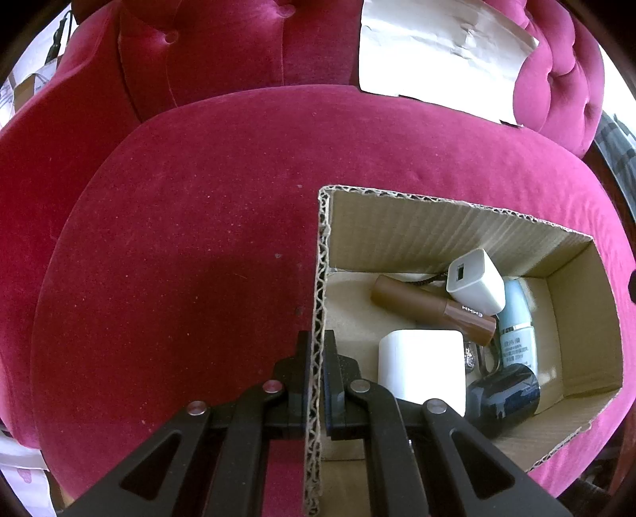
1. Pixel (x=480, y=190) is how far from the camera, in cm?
18.3 cm
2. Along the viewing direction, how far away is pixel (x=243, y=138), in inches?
8.4 in
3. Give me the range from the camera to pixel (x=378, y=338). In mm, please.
131 mm
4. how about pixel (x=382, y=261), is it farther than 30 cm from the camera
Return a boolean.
false
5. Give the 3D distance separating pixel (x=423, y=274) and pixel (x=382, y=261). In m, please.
0.033 m
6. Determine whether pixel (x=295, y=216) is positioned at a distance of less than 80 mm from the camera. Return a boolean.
false
